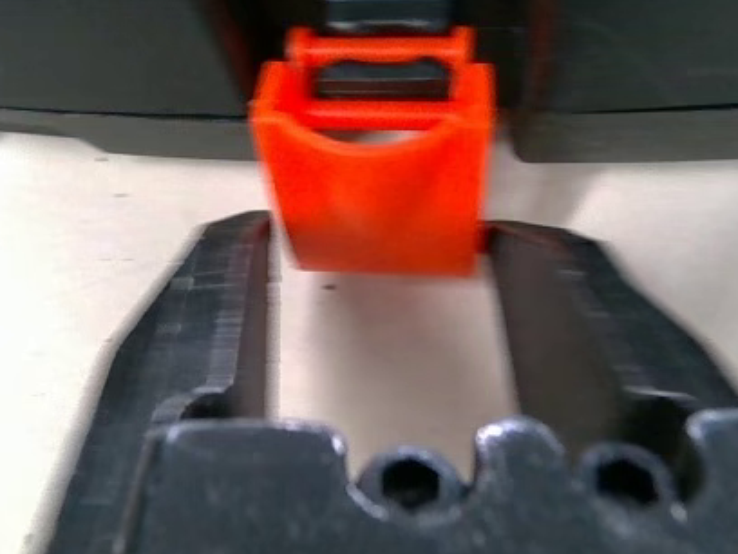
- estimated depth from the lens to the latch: 8.9 cm
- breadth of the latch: 2.9 cm
